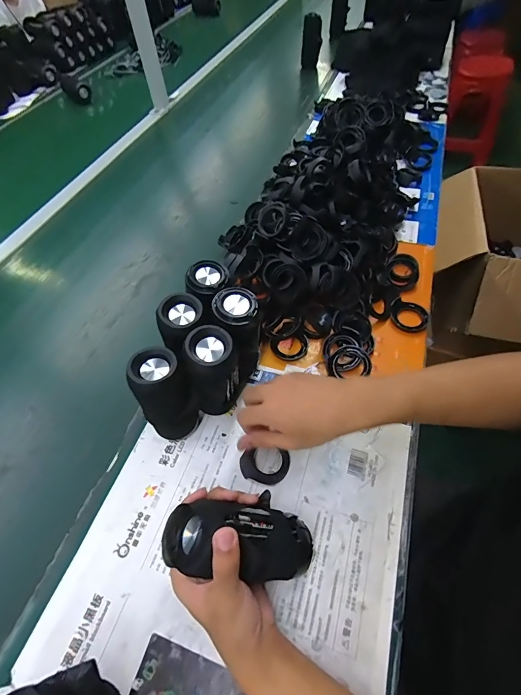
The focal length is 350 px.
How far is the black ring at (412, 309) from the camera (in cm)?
59.1
